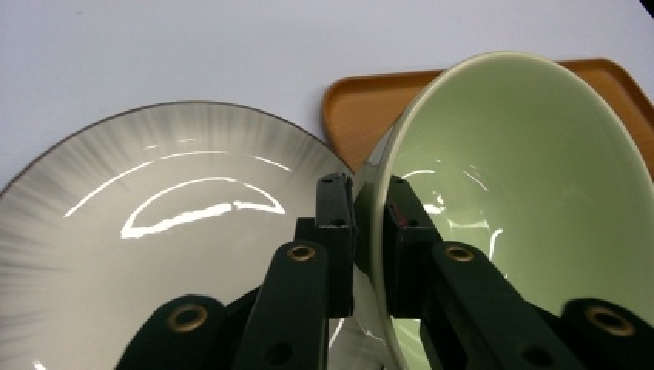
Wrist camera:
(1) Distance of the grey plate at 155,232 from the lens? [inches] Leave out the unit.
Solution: 6.8
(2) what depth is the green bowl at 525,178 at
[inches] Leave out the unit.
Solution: 5.6
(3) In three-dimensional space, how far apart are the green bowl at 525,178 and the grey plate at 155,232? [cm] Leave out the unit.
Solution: 17.8
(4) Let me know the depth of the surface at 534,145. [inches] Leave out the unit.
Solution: 5.1
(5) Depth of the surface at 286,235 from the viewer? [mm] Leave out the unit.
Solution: 191
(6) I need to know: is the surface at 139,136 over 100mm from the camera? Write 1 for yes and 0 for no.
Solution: 1
